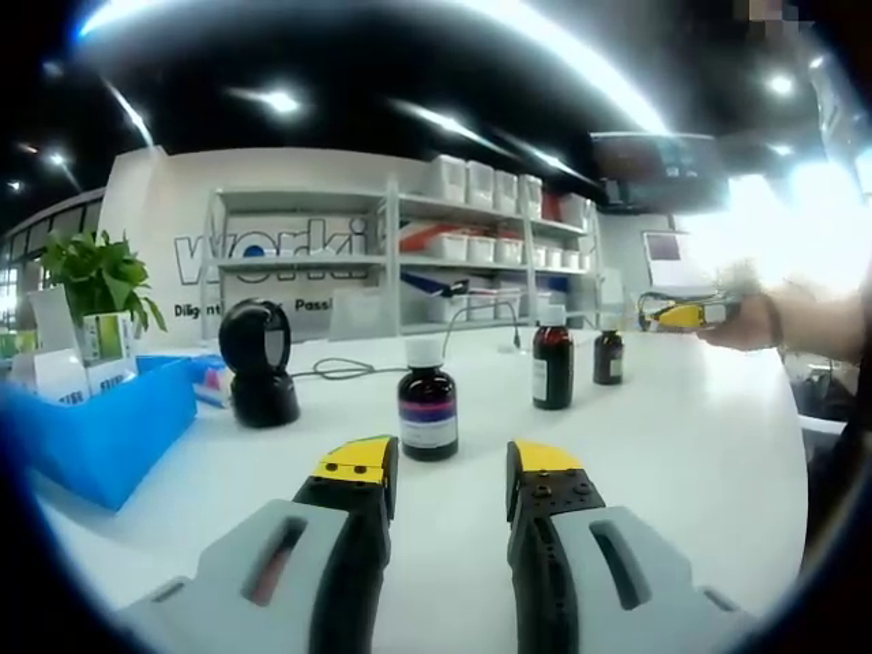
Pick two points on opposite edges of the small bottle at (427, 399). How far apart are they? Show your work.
Physical size: about 4.2 cm
Opposite edges: (399, 401), (455, 398)
Apparent size = sqrt((455 - 399)^2 + (401 - 398)^2) = 56 px
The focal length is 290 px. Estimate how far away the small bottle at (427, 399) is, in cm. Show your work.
Depth = focal length * physical size / apparent size = 290 * 4.2 / 56 = 21.8 cm
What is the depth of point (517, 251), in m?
2.815
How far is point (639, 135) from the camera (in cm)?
79.1
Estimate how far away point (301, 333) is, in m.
2.352
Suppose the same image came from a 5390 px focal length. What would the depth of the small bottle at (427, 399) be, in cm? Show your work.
Depth = focal length * physical size / apparent size = 5390 * 4.2 / 56 = 404.2 cm
